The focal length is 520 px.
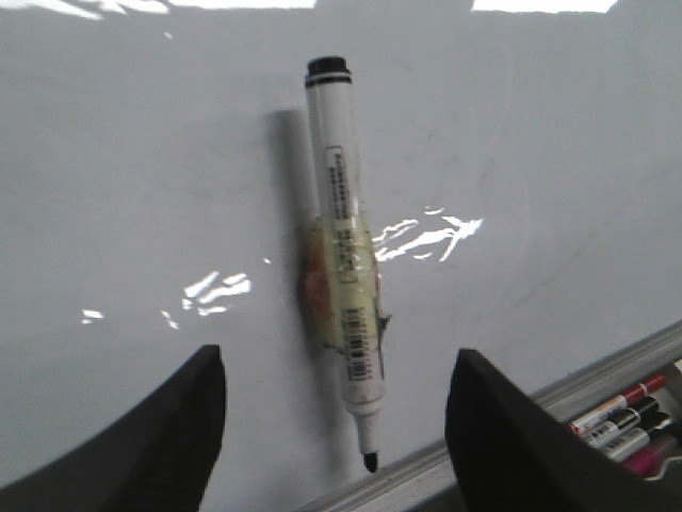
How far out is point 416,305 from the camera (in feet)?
0.688

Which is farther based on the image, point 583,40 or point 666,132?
point 666,132

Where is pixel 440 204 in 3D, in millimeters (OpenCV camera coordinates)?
(41, -13, 218)

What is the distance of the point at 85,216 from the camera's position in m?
0.154

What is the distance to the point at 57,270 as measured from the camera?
0.150 meters

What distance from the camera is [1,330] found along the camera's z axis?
0.472 feet

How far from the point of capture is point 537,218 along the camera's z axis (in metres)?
0.247

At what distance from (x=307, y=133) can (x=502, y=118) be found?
0.099 m

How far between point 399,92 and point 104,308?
0.434 feet

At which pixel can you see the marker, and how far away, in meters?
(343, 283), 0.164 meters

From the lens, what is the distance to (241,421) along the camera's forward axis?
6.78 inches

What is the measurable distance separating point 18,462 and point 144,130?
3.92 inches

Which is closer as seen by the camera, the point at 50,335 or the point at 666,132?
the point at 50,335

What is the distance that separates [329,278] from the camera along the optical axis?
0.167 metres

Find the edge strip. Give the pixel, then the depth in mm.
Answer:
(567, 398), 250 mm

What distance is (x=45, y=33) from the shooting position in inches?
5.93

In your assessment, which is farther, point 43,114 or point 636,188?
point 636,188

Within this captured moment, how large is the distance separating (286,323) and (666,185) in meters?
0.245

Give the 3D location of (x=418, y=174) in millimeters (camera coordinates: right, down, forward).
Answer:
(31, -24, 212)
